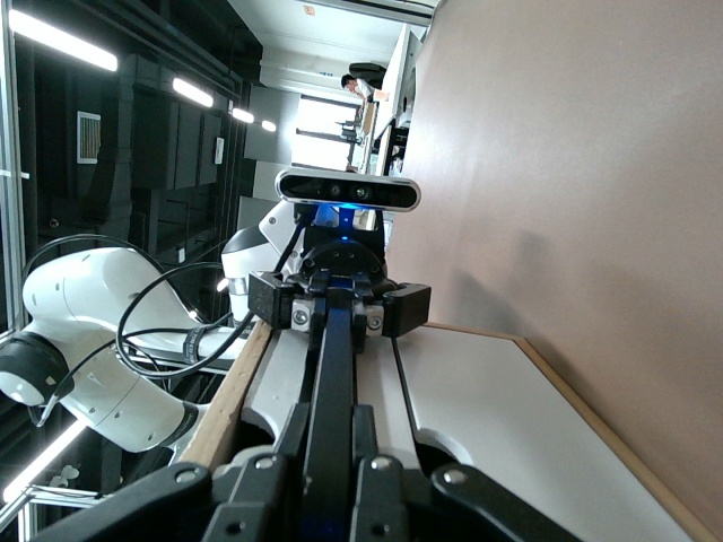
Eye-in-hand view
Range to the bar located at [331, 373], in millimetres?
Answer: That's 172 millimetres.
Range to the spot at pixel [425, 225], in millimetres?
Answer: That's 832 millimetres.
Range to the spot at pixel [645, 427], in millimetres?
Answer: That's 211 millimetres.
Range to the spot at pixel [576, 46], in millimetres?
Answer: That's 343 millimetres.
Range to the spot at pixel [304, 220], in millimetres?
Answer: That's 321 millimetres.
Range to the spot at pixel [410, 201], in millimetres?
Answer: That's 312 millimetres.
